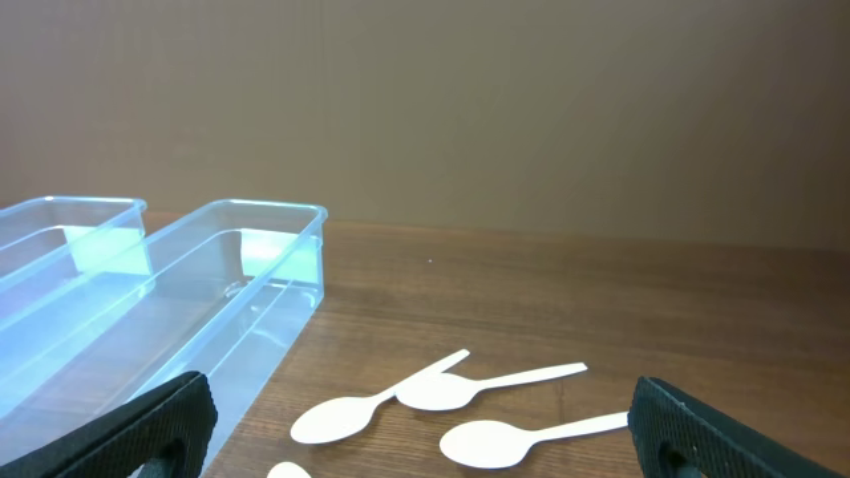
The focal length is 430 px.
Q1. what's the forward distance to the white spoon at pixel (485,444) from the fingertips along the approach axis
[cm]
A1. 13.7 centimeters

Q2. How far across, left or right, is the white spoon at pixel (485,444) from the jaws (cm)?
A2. right 4.3 centimeters

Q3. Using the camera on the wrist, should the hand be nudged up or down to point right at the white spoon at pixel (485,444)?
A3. down

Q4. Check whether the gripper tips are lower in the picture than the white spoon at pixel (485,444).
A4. no

